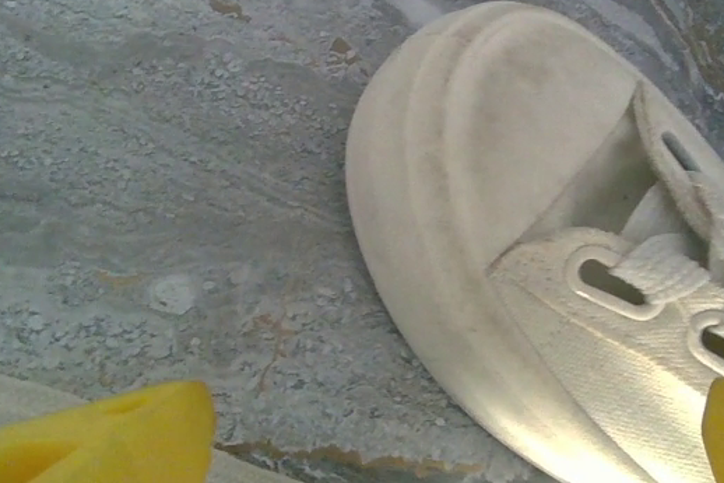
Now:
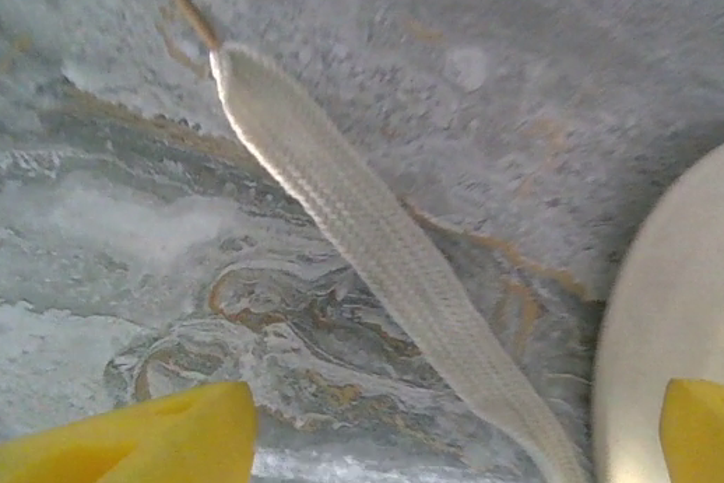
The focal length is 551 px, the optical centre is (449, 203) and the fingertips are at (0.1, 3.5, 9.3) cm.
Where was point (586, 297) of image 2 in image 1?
[362, 461]
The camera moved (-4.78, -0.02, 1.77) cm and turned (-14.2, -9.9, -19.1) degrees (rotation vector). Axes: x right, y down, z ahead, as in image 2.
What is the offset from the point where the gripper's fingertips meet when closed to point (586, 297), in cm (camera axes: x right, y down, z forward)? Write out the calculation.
Match in image 1: (362, 461)
Lens distortion: small
With the camera's turn undone = (362, 461) rotated by (14.2, 9.9, 19.1) degrees = (409, 285)
Disparity in x = 409 − 586 = -177 px
Pixels from centre = 409 − 449 = -40 px
Depth = (focal length × move right − pixels from centre × move ahead) / disparity = (551 × (-4.78) − (-40) × 1.77) / (-177) = (-2633.78 − (-70.8)) / (-177) = -2562.98 / (-177) = 14.5 cm
Right of the camera = (x − centre x) × depth / focal length = (586 − 449) × 14.5 / 551 = 3.6 cm
Down from the camera = (y − centre y) × depth / focal length = (297 − 203) × 14.5 / 551 = 2.5 cm
Offset = (right, down, depth) − fingertips = (3.6, 2.5, 14.5) − (0.1, 3.5, 9.3) = (3.5, -1.0, 5.2) cm
Between the fingers? no
